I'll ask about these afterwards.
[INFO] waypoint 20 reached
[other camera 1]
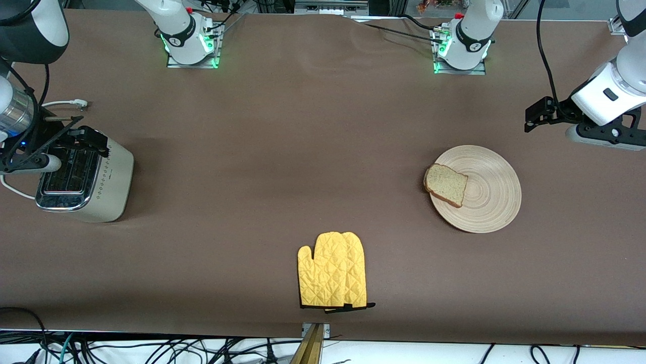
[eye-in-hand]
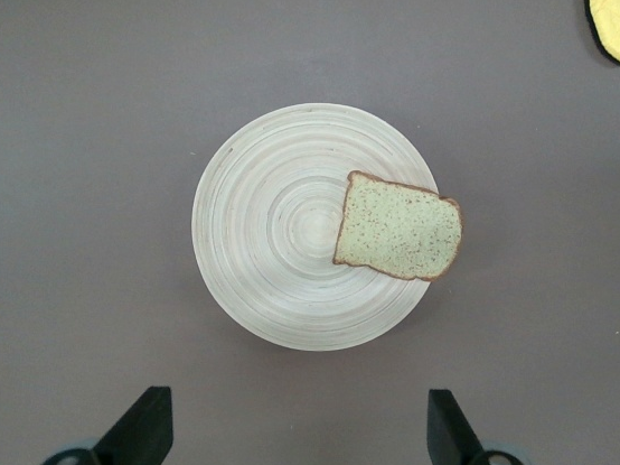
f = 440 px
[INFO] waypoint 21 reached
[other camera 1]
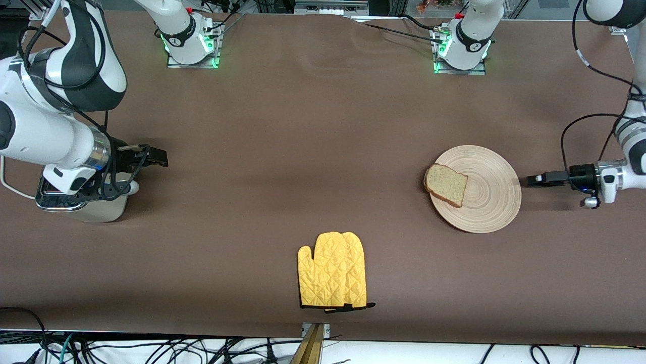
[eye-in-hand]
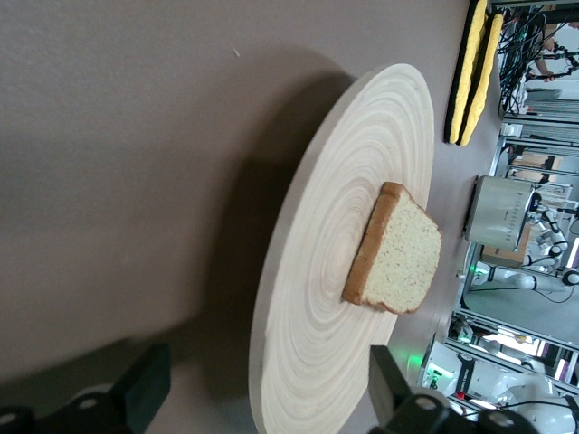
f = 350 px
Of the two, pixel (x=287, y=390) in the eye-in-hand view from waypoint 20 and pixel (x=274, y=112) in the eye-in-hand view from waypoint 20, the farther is pixel (x=287, y=390) in the eye-in-hand view from waypoint 20.
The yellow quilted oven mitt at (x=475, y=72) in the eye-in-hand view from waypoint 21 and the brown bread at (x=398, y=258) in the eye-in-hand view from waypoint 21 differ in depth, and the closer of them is the brown bread.
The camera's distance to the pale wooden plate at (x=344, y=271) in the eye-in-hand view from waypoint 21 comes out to 0.30m.
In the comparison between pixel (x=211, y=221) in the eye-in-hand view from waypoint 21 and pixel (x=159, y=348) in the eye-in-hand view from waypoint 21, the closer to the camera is pixel (x=159, y=348) in the eye-in-hand view from waypoint 21.
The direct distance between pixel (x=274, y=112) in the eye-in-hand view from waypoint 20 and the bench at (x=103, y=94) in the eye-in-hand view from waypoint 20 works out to 0.21m.
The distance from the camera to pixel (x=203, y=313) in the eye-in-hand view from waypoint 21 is 0.17m.
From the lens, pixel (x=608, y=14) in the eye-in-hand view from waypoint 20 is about 0.49m away.
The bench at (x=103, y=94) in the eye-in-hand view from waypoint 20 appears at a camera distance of 0.53m.
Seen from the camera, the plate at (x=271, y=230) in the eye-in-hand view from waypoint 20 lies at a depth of 0.55m.
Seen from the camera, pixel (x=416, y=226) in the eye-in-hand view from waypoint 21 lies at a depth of 0.35m.
